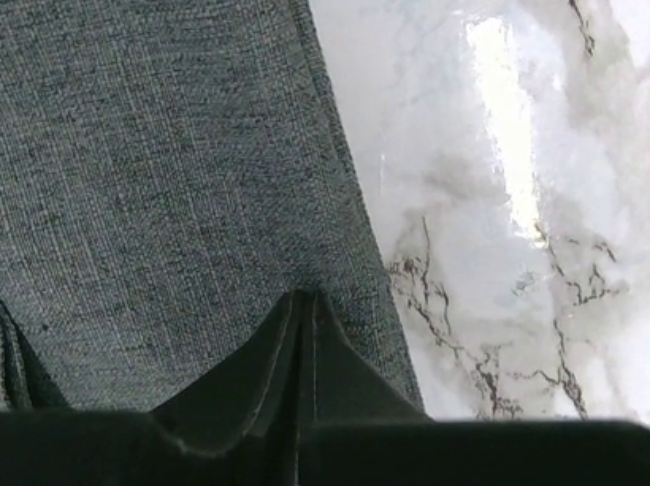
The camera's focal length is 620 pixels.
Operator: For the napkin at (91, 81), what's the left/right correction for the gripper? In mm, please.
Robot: 44mm left.
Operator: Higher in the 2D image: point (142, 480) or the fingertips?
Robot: The fingertips.
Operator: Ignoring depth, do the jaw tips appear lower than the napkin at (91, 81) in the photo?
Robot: Yes.
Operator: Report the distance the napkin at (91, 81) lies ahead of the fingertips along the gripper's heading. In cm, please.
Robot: 2.7cm.
